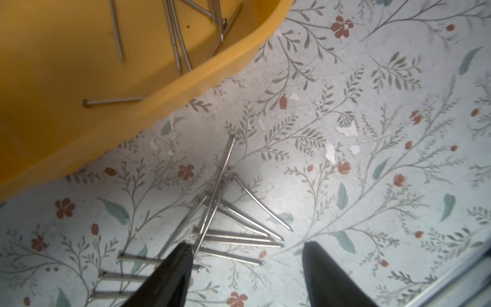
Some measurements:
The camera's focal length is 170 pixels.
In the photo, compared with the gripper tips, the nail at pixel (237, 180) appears higher.
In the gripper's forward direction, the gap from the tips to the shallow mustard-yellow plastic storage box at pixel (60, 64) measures 3 in.
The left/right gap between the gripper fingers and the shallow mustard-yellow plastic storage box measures 6 in to the left.
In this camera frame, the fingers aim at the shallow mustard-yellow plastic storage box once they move up.
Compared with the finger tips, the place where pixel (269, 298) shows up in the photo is lower.
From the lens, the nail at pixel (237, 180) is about 6 in away.
